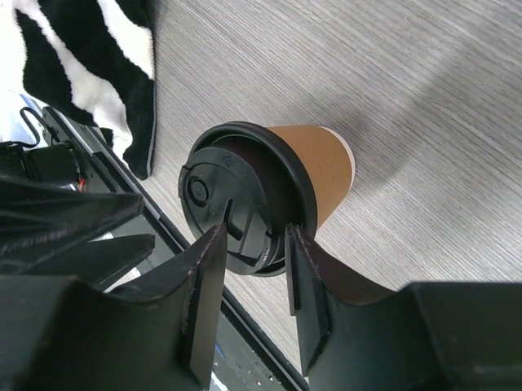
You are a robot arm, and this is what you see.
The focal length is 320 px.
Seen from the wrist camera, the black lid is offset from the fingertips by 0.6 cm left.
The approach depth from the fingertips to the black lid is about 2.0 cm.
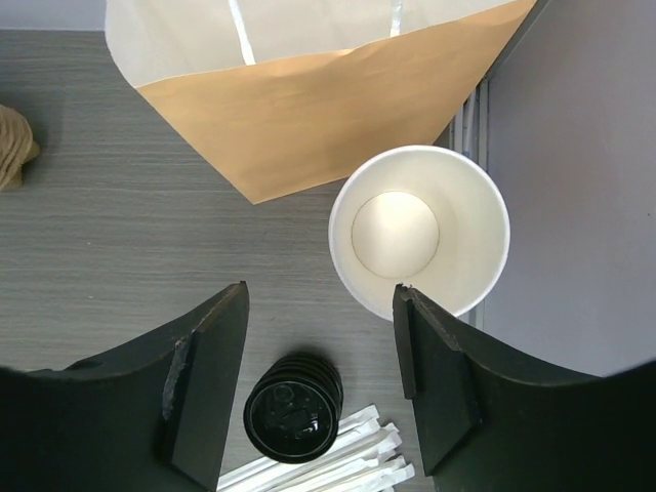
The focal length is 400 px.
Seen from the wrist camera, the cup located at [454, 236] is offset from the fingertips by 7.9 cm right.
The approach depth from the fingertips to the cup located at [454, 236] is about 8.0 cm.
